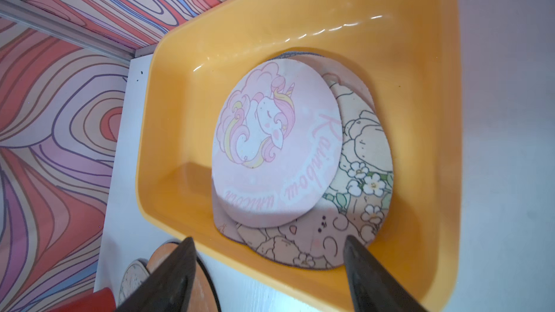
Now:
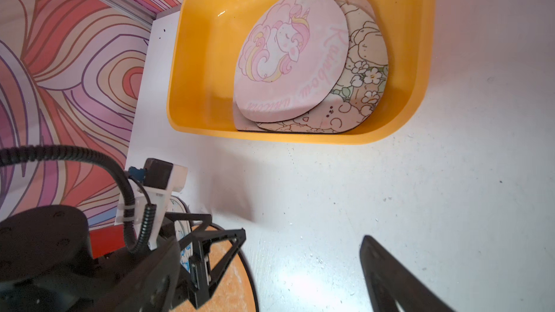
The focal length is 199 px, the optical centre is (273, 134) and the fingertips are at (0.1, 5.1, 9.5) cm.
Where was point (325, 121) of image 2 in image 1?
[317, 239]
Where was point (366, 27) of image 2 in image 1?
[363, 118]
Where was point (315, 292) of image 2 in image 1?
out of view
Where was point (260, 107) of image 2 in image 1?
[240, 201]
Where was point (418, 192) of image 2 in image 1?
out of view
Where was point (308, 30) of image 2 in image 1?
[293, 112]
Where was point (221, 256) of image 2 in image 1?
out of view
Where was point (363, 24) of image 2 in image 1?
[360, 113]
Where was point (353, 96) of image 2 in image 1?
[350, 207]
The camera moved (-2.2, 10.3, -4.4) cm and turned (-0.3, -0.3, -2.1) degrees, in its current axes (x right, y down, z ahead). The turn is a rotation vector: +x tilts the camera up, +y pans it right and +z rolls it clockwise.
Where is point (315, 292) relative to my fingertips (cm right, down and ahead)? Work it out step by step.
In image 1: out of view, so can't triangulate
Depth: about 23.7 cm
Right of the camera: about 5.0 cm
Down from the camera: about 17.6 cm
Offset = (right, down, depth) - fingertips = (5.0, 17.6, 23.7) - (0.1, 5.1, 9.5) = (4.9, 12.5, 14.2) cm
Would the fingertips close on that exact spot? no
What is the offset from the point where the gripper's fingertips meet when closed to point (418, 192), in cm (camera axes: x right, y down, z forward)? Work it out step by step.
In image 1: out of view, so can't triangulate
Depth: about 19.6 cm
Right of the camera: about 14.4 cm
Down from the camera: about 5.3 cm
Offset = (right, down, depth) - fingertips = (14.4, 5.3, 19.6) - (0.1, 5.1, 9.5) = (14.3, 0.2, 10.1) cm
Would the fingertips close on that exact spot? no
